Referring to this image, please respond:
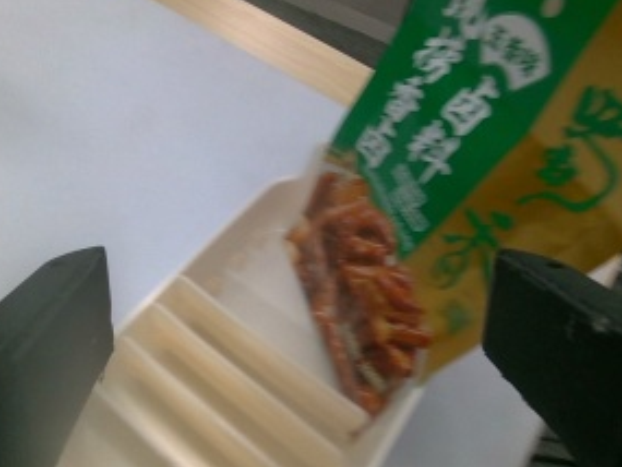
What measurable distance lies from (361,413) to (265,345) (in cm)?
7.0

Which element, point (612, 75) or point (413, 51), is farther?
point (413, 51)

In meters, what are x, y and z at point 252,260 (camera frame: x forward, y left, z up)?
(0.343, 0.044, -0.020)

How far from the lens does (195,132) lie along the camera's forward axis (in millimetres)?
407

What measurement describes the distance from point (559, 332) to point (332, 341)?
0.772 feet

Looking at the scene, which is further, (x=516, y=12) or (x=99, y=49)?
(x=99, y=49)

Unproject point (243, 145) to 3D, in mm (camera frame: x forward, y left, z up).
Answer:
(406, 59, 76)

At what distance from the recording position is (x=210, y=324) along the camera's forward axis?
1.004ft

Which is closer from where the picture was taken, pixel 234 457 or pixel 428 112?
pixel 428 112

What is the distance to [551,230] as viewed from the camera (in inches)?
7.70

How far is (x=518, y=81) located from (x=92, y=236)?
28.5cm

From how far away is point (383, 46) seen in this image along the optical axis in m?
1.61

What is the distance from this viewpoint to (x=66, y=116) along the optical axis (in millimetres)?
396

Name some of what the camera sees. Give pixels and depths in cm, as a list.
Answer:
- packet (492, 145): 20.8 cm

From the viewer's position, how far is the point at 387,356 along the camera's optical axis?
0.899 ft

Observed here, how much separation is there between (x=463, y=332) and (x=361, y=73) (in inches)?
13.70

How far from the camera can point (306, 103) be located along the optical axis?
1.459 ft

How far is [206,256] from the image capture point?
1.074 ft
